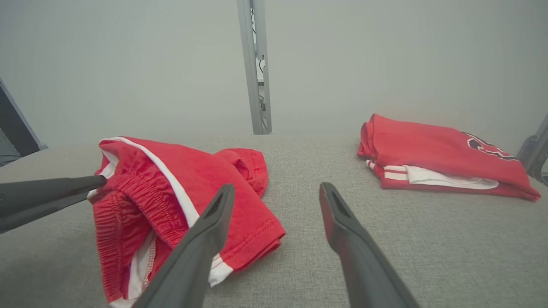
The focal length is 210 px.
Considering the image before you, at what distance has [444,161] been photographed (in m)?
0.27

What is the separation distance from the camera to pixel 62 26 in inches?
25.35

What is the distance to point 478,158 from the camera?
10.73 inches

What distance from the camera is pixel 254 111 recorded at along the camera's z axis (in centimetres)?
76.0

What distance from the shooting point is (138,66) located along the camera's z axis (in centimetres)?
69.9

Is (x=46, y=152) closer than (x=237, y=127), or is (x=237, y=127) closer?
(x=46, y=152)

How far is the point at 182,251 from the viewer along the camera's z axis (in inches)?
2.67

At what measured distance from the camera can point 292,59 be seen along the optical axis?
26.13 inches

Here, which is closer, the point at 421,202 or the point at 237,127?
the point at 421,202

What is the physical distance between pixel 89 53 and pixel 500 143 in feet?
4.83

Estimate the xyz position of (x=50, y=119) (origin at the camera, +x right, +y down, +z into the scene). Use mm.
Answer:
(-914, -212, 829)

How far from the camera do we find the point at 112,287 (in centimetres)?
16.2

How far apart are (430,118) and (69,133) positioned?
1.40 m

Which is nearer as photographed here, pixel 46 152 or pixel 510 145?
pixel 46 152

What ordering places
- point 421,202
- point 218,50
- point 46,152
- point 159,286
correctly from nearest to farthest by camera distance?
point 159,286, point 421,202, point 46,152, point 218,50

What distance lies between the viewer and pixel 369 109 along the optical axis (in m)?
0.72

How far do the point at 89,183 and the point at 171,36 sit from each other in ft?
2.16

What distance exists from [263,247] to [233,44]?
66.5 centimetres

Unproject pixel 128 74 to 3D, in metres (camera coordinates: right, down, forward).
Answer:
(-0.500, -0.333, 0.716)

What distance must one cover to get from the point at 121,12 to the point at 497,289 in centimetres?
98.0

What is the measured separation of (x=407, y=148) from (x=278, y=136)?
0.24 metres

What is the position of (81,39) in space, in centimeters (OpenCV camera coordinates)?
(-63.2, -43.5, 66.3)

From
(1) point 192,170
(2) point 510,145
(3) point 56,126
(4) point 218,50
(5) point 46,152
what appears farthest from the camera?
(3) point 56,126
